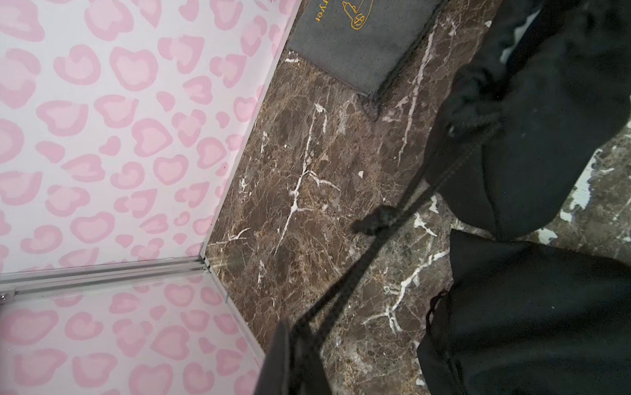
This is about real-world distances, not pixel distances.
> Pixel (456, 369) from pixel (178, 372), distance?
The distance of pixel (456, 369) from pixel (178, 372) is about 47.2 centimetres.
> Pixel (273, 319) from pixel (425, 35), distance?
The distance of pixel (273, 319) from pixel (425, 35) is about 50.4 centimetres.
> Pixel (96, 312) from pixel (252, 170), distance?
The distance of pixel (96, 312) from pixel (252, 170) is about 39.3 centimetres.
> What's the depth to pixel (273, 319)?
Pixel (273, 319) lies at roughly 52.4 centimetres from the camera.
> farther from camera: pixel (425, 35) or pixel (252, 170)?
Comparing how far pixel (425, 35) and pixel (252, 170) are from the camera, the farther is pixel (252, 170).
